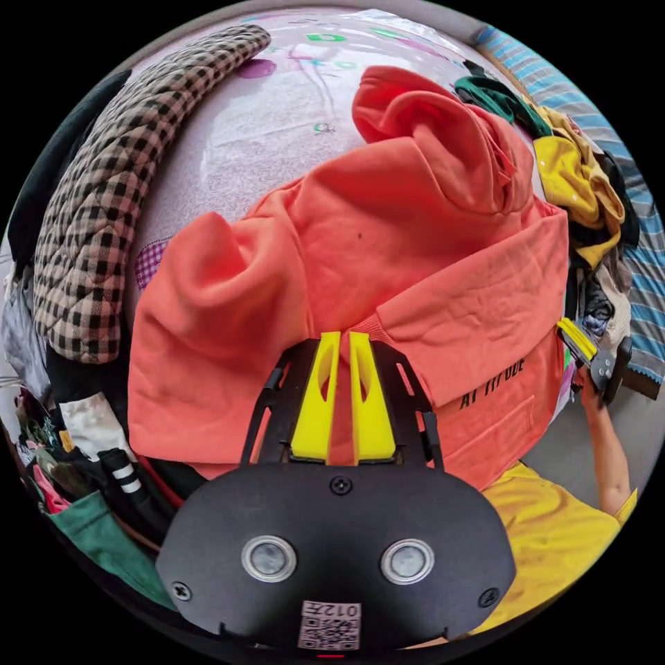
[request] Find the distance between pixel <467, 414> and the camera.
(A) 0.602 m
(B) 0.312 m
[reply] (B)
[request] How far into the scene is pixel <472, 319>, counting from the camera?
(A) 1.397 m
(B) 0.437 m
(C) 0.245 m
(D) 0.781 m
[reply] (C)
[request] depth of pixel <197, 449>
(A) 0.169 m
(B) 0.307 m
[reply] (A)
